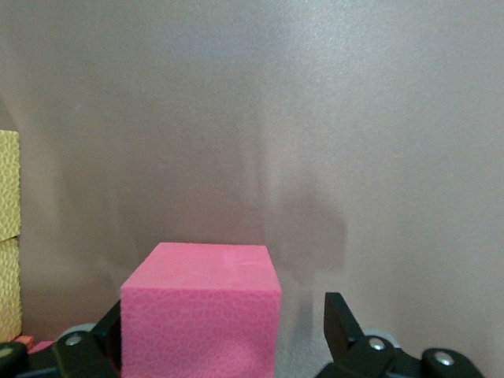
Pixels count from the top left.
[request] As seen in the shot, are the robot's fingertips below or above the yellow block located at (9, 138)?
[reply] below
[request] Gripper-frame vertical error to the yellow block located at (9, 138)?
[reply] 9.1 cm up
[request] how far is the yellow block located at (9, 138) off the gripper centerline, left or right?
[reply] 12.2 cm left
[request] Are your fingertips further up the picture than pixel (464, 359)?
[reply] yes
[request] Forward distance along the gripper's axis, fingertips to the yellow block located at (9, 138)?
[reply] 0.7 cm
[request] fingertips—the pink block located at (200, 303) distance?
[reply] 5.7 cm
